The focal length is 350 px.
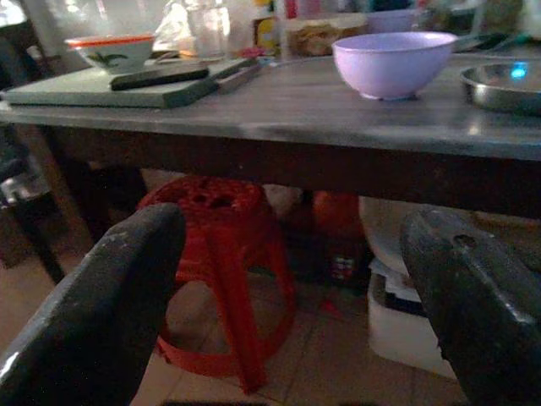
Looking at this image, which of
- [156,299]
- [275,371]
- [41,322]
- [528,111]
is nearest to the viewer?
[41,322]

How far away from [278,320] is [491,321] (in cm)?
98.7

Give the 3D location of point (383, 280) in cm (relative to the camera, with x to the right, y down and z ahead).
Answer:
(26.8, 17.5, 82.7)

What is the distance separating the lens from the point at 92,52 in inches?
23.52

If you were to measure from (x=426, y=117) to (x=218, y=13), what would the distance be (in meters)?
0.463

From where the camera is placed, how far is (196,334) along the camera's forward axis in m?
1.001

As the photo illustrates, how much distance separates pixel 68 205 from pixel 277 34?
563 millimetres

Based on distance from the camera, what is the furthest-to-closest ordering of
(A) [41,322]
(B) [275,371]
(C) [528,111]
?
(B) [275,371] > (C) [528,111] > (A) [41,322]

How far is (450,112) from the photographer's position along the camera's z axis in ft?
1.207

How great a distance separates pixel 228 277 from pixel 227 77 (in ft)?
1.265

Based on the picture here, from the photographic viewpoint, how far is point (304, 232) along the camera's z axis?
98.3 centimetres

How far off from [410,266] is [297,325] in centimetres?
96.8

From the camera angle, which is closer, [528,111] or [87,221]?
[528,111]

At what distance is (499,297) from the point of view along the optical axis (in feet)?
0.202

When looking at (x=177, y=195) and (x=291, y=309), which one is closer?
(x=177, y=195)

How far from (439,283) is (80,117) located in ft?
1.802

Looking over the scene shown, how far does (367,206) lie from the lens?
2.683 feet

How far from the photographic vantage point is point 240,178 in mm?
450

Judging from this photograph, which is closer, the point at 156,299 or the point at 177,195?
the point at 156,299

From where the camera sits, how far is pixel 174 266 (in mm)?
94

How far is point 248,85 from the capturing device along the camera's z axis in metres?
0.583

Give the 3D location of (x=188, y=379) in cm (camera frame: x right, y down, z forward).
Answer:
(-22.6, 45.6, 91.1)

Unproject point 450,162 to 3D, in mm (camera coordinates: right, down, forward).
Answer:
(168, -43, 321)
